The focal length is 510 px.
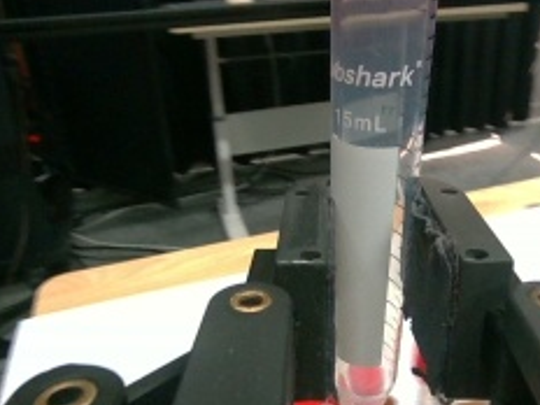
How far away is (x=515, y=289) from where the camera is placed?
2.64 inches

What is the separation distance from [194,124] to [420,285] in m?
2.21

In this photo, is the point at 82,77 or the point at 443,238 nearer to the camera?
the point at 443,238

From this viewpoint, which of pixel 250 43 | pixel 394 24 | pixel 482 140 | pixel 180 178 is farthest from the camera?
pixel 482 140

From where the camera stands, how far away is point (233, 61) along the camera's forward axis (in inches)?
77.68

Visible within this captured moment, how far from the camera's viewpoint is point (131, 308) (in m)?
0.43

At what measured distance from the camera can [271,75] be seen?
2028 millimetres

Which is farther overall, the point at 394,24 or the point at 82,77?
the point at 82,77

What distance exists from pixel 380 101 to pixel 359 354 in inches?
1.93

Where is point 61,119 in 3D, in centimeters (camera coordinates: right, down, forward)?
(-76.1, -30.5, 195.6)

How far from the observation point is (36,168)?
1771mm

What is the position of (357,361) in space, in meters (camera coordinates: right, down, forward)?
(0.017, 0.030, 0.095)

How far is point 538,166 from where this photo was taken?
7.056ft

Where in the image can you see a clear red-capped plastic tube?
(378, 159)

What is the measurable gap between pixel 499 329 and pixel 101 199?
7.263 ft

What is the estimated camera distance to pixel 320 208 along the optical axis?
82mm

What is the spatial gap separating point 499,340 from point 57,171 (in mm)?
1970

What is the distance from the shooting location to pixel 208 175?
2.32m
